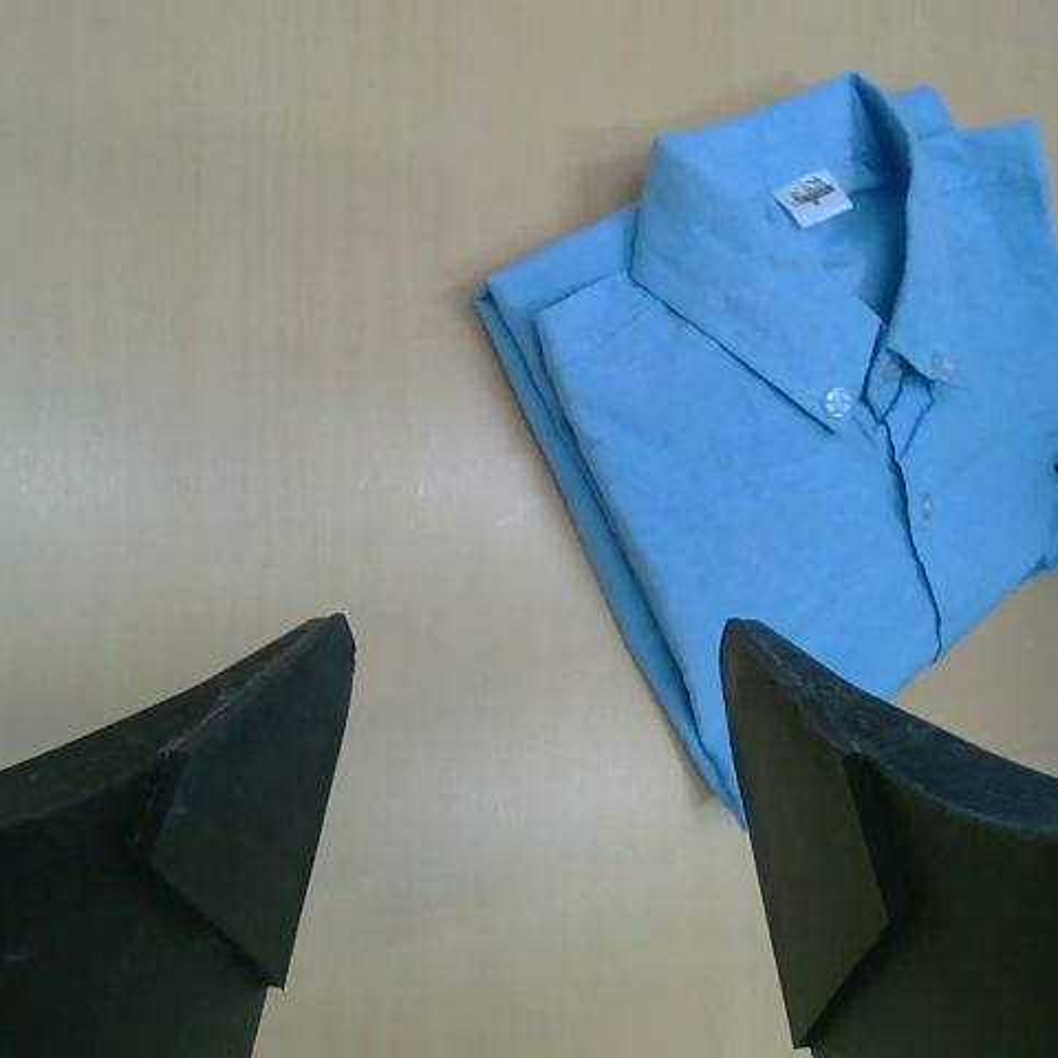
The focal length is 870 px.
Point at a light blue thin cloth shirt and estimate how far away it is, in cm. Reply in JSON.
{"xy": [805, 430], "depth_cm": 32.8}
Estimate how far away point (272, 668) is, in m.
0.116
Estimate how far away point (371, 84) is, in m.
0.291
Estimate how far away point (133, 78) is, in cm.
25.8
